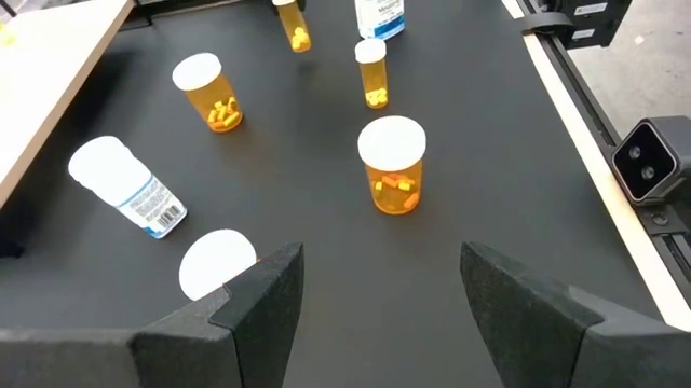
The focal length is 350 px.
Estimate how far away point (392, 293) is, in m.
0.245
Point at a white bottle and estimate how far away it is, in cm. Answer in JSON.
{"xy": [104, 167], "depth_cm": 24.8}
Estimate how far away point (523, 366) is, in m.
0.074
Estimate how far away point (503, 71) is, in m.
0.349
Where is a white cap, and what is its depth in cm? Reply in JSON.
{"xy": [392, 140], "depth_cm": 23.7}
